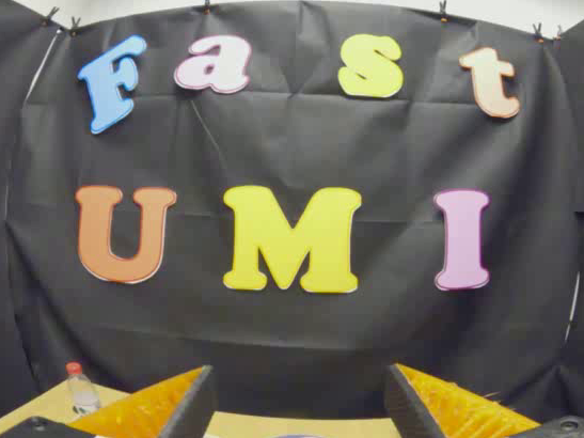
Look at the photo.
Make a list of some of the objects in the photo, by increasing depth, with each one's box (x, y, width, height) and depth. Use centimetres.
1. plastic bottle: [66, 361, 34, 55]; 47.8 cm
2. orange letter U: [75, 186, 102, 98]; 91.0 cm
3. yellow letter M: [223, 186, 139, 108]; 92.8 cm
4. blue letter F: [78, 35, 69, 99]; 103.3 cm

